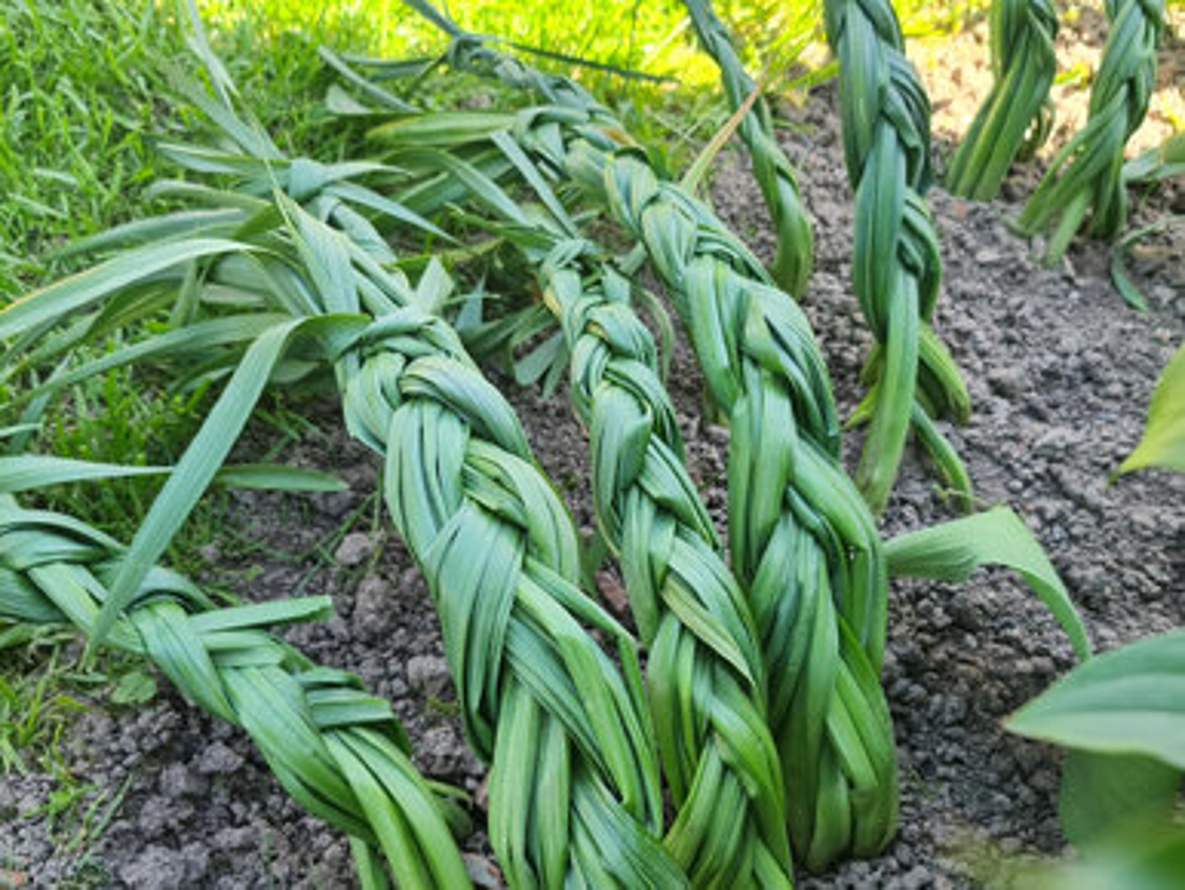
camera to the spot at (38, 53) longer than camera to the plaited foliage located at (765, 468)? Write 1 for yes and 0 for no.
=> 1
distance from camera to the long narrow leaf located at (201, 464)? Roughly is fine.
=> 755 millimetres
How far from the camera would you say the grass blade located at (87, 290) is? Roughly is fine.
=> 819 millimetres
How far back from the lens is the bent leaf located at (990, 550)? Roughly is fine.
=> 744 millimetres
